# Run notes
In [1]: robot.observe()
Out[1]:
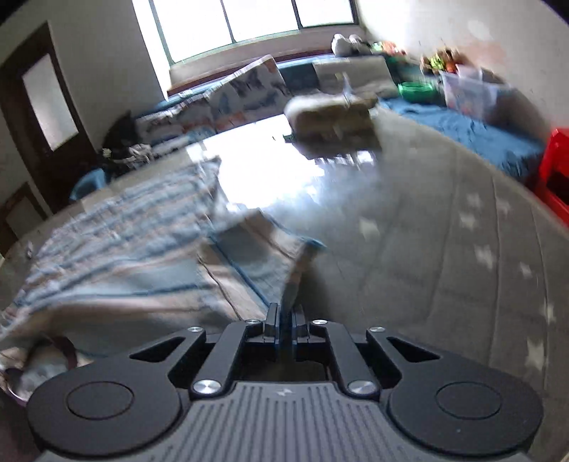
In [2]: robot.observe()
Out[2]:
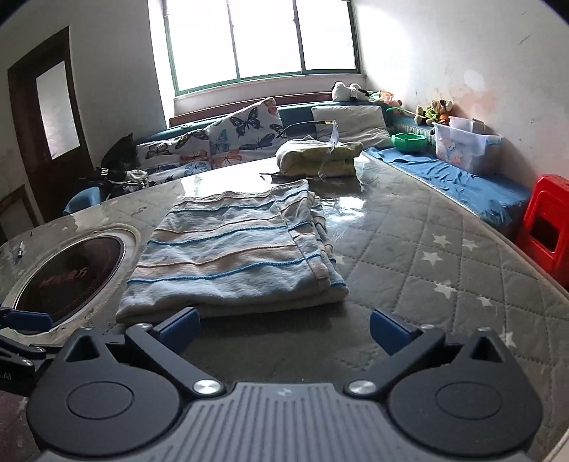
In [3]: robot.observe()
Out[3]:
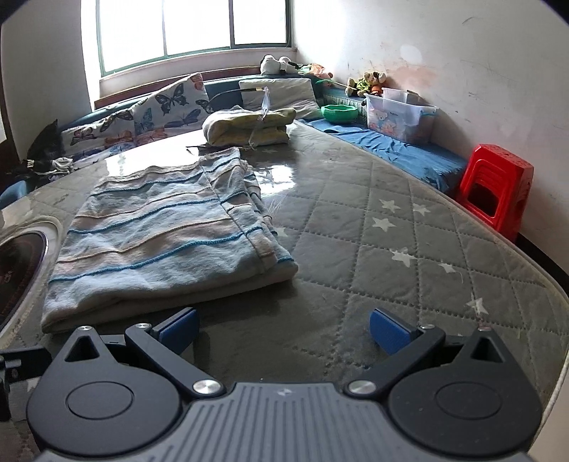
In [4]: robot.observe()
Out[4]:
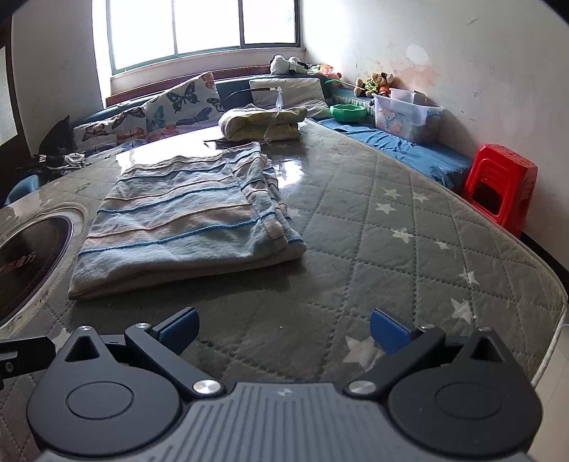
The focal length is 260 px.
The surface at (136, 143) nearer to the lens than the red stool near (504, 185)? No
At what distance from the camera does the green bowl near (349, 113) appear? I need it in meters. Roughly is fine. 1.63 m
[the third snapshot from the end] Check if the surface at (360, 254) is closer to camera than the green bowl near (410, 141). Yes
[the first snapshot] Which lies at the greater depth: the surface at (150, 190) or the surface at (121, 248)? The surface at (150, 190)
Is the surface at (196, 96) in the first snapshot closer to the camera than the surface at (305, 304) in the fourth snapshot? No
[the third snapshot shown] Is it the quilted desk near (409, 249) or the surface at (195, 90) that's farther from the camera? The surface at (195, 90)
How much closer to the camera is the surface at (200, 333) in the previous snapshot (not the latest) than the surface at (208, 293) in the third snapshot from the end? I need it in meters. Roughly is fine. 0.04 m
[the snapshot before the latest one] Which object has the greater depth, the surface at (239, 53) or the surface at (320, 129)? The surface at (239, 53)
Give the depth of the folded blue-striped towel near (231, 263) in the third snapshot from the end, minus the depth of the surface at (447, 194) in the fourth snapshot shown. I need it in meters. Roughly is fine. -0.06 m
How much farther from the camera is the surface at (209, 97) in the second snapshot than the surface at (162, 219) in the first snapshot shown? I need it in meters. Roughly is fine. 1.97 m
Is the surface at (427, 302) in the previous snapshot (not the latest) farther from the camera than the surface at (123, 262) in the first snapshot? No
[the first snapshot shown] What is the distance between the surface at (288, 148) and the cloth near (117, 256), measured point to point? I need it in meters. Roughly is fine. 0.30 m
